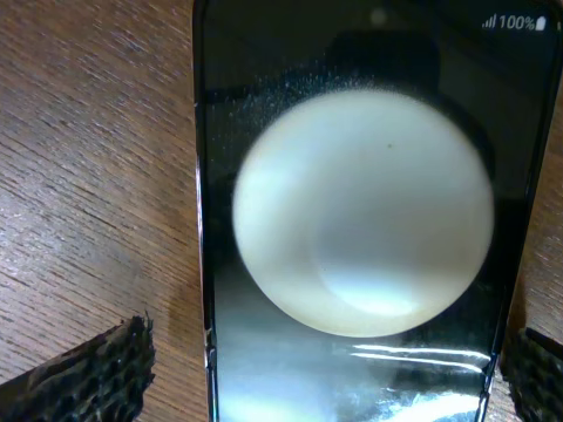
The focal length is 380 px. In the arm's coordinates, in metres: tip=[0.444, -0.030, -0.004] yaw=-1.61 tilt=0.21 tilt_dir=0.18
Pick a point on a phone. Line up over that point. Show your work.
Phone: at (468, 54)
Spot straight below the gripper: (334, 337)
Gap right in the picture ≈ 0.027 m
Gap up in the picture ≈ 0.068 m
Picture right, in the arm's axes = (cos(yaw), sin(yaw)) = (cos(-1.61), sin(-1.61)) = (-0.039, -0.999)
Picture up, in the arm's axes = (-sin(yaw), cos(yaw)) = (0.999, -0.039)
Move = gap right · picture right + gap up · picture up = 0.027 · (-0.039, -0.999) + 0.068 · (0.999, -0.039) = (0.067, -0.030) m
New position = tip + move = (0.444, -0.030) + (0.067, -0.030) = (0.511, -0.060) m
Length of the move = √(0.067² + (-0.030)²) = 0.073 m
Lined up to begin with (within 0.02 m)? 0.073 ≥ 0.02, so no
